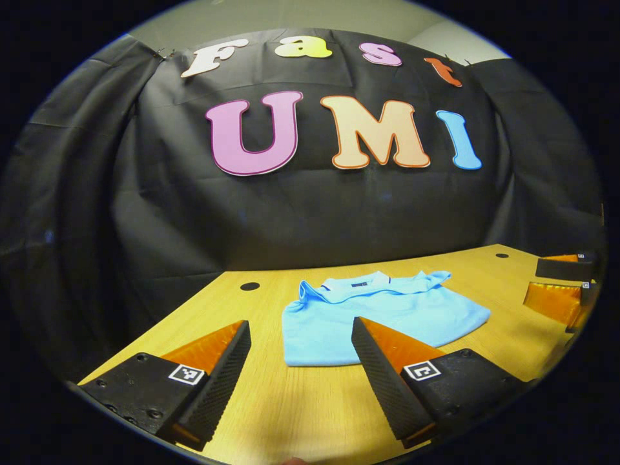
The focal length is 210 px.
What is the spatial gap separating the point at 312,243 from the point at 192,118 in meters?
0.65

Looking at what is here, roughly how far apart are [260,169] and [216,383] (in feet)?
1.93

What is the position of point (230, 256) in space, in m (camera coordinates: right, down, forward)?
(-0.255, 0.088, 0.629)

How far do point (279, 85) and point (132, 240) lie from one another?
80.3 cm

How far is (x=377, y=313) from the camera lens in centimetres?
33.2

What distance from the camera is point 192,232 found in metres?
0.59

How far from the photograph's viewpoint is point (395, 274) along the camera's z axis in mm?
508

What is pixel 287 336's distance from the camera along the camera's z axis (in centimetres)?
28.6

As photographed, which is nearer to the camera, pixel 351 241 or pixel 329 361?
pixel 329 361

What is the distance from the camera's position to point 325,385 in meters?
0.18

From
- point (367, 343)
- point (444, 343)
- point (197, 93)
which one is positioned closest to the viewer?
point (367, 343)

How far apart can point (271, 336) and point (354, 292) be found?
0.21m

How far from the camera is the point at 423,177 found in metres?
0.57

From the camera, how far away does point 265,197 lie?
1.933 feet

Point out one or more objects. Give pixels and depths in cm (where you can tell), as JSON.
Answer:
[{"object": "collar", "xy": [356, 283], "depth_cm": 48.5}, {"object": "light-blue short-sleeved polo shirt", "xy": [376, 312], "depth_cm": 33.4}, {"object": "pale wooden table", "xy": [299, 413]}]

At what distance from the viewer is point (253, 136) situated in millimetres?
552

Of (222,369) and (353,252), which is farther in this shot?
(353,252)

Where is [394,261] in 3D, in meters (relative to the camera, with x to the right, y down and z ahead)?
(0.278, 0.104, 0.629)
